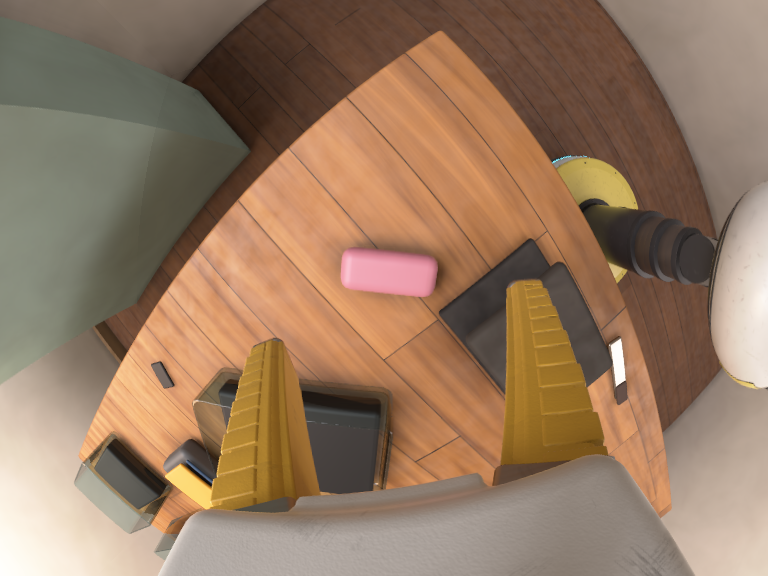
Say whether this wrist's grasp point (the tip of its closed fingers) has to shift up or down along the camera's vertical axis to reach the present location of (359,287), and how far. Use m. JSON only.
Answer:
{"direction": "up", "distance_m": 0.025}

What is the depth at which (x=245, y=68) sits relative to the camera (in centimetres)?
91.4

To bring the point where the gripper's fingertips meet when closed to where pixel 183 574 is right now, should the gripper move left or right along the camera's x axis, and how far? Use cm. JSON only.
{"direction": "left", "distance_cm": 4.0}

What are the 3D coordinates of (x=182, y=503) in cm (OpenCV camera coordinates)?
(-51.0, 54.5, 54.9)

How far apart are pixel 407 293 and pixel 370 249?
6.5 centimetres

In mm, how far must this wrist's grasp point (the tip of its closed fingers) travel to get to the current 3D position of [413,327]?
230

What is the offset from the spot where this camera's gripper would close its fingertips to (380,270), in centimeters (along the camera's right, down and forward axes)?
(-1.1, -4.4, 17.8)

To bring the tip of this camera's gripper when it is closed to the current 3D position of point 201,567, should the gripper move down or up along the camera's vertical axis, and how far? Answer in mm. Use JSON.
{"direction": "down", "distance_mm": 21}

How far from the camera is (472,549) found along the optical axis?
31 mm

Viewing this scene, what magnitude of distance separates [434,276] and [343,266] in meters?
0.102

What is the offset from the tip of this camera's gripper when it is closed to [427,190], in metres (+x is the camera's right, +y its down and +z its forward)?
(0.043, -0.136, 0.179)

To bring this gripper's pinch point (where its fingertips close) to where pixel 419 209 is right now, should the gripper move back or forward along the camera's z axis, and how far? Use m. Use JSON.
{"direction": "forward", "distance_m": 0.186}

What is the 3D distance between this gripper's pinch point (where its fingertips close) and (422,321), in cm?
22.9

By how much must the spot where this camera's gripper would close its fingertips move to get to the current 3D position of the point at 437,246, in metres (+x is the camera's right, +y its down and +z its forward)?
(0.056, -0.074, 0.197)

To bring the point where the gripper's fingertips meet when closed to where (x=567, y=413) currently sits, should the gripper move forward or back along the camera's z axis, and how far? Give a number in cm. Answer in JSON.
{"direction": "back", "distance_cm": 10.5}

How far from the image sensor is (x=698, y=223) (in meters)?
1.023

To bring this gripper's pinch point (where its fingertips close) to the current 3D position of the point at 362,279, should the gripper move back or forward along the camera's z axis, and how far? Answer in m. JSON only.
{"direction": "forward", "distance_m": 0.181}

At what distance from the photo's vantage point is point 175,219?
950mm

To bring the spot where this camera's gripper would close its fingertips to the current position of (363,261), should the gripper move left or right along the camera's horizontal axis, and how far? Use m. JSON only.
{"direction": "left", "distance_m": 0.029}

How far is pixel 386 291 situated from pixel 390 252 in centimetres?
4.4
